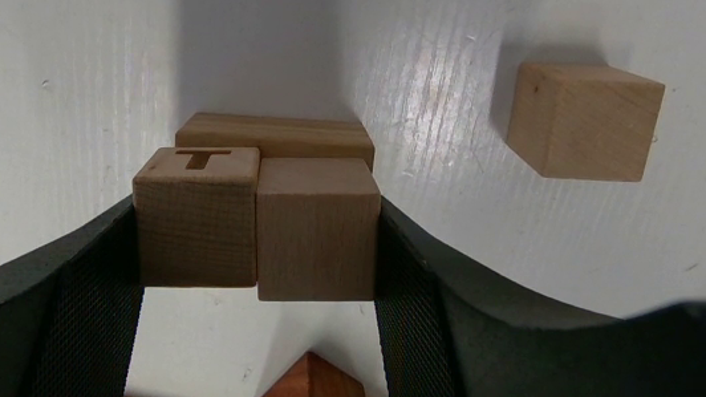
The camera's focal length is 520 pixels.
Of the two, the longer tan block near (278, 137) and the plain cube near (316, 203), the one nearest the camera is the plain cube.
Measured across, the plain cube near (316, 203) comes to 29 millimetres.
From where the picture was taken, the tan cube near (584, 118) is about 145 millimetres away.
